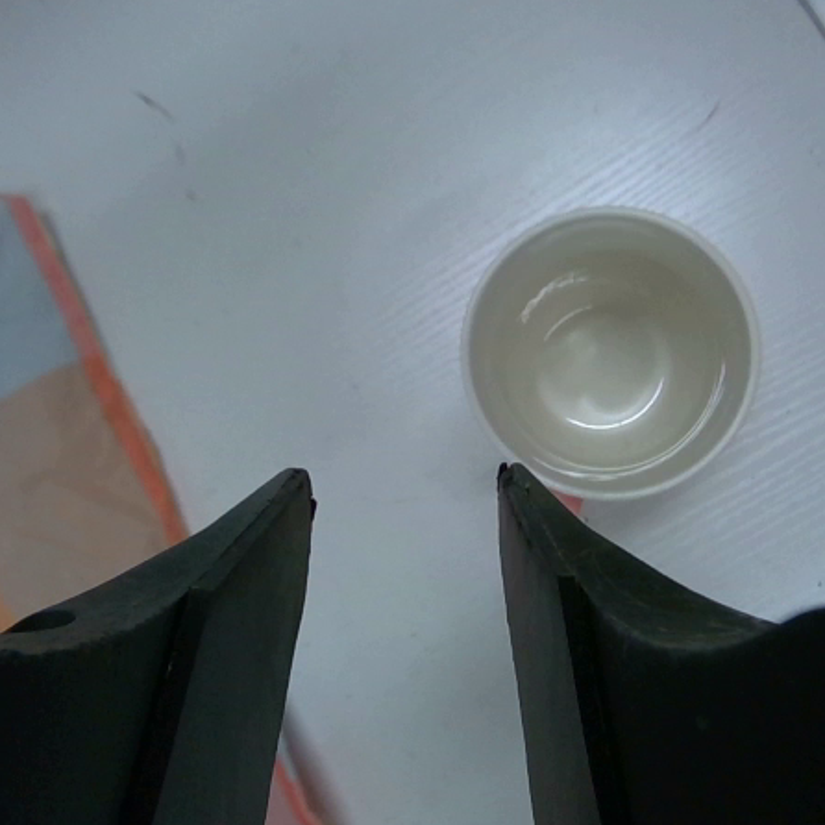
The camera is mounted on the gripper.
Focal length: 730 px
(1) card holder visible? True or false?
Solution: false
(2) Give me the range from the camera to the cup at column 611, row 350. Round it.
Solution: approx. 30 cm
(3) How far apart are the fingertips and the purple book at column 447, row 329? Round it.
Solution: No purple book in view, so I can't say.
